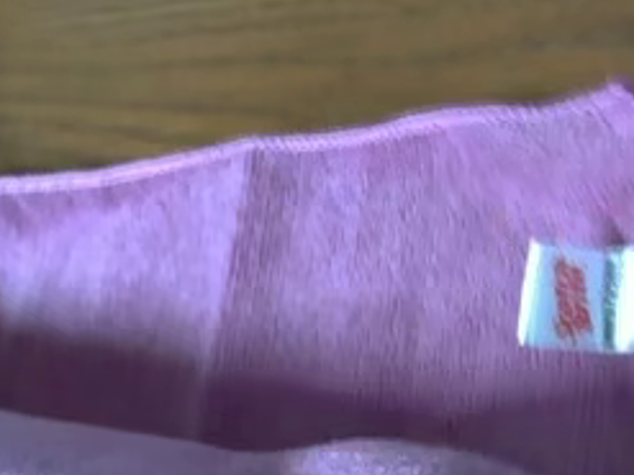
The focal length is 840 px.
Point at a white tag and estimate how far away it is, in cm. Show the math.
Pixel: (599, 296)
Opposite edges: (601, 247), (601, 353)
Apparent span = 353 - 247 = 106 px
True span ~ 2.3 cm
Distance = focal length * true span / apparent span = 840 * 2.3 / 106 = 18.2 cm
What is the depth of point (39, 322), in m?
0.29
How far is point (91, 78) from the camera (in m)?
0.31
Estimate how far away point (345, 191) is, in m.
0.22
